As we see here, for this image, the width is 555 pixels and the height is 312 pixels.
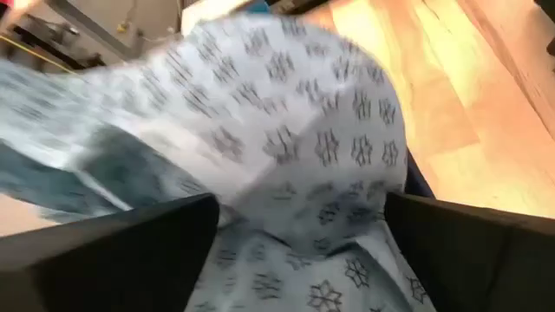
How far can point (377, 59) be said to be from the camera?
33.2cm

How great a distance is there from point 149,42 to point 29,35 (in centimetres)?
77.9

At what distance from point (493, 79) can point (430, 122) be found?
68 millimetres

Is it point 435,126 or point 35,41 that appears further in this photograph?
point 35,41

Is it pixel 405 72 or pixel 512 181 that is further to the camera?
pixel 405 72

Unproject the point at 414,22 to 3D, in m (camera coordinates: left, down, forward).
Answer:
(-0.158, -0.159, 0.325)

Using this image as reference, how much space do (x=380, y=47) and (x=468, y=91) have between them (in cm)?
11.4

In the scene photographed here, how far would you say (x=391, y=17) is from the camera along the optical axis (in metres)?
0.34

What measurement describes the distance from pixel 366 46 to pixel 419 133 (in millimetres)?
135

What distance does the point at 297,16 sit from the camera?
422 mm

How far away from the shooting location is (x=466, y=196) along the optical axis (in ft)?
0.79

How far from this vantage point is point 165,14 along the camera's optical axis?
7.684ft

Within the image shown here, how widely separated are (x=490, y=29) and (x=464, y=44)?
0.088 feet

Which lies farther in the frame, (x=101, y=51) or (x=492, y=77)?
(x=101, y=51)

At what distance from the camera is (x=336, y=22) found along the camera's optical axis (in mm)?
382

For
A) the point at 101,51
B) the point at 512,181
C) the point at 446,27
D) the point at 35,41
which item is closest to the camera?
the point at 512,181

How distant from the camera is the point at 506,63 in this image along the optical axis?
26.4 cm

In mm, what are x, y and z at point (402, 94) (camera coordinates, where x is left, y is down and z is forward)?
(-132, -69, 300)

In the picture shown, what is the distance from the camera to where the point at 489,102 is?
0.848ft

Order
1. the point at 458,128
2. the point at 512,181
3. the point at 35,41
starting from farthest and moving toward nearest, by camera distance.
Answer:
1. the point at 35,41
2. the point at 458,128
3. the point at 512,181

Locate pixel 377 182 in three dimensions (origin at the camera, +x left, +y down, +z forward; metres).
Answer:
(-0.038, 0.009, 0.109)

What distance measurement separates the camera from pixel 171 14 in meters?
2.30

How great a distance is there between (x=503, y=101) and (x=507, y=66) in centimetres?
3.8
